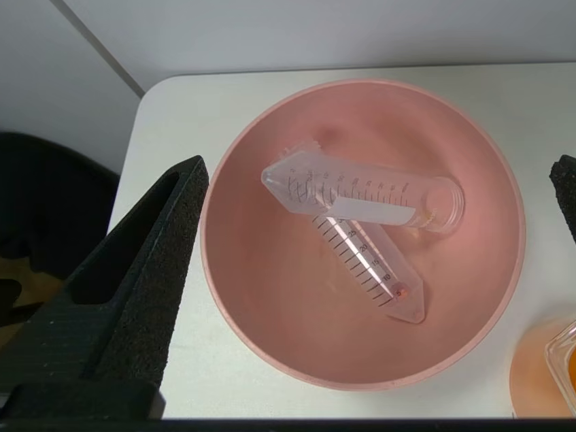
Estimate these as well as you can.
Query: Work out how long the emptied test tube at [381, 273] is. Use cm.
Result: 6.9 centimetres or so.
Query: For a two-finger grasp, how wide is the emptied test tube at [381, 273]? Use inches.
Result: About 1.1 inches across.
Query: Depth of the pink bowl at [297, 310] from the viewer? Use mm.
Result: Close to 240 millimetres.
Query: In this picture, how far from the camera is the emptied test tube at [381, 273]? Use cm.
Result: 22.6 centimetres.
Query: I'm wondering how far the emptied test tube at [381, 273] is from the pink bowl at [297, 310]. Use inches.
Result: Around 2.1 inches.
